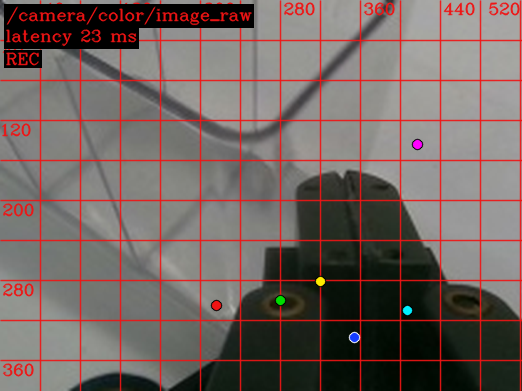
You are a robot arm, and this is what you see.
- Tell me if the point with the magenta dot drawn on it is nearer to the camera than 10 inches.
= yes
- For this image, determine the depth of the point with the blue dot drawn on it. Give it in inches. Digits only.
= 3.1
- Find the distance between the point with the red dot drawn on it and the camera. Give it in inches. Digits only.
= 6.1
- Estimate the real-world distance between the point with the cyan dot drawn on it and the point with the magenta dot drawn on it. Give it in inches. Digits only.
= 4.9
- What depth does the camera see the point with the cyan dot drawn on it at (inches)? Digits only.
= 3.0
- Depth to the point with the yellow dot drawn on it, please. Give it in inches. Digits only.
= 3.0
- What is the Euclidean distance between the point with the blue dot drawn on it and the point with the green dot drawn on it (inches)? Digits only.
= 0.6
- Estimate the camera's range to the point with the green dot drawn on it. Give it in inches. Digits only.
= 2.8
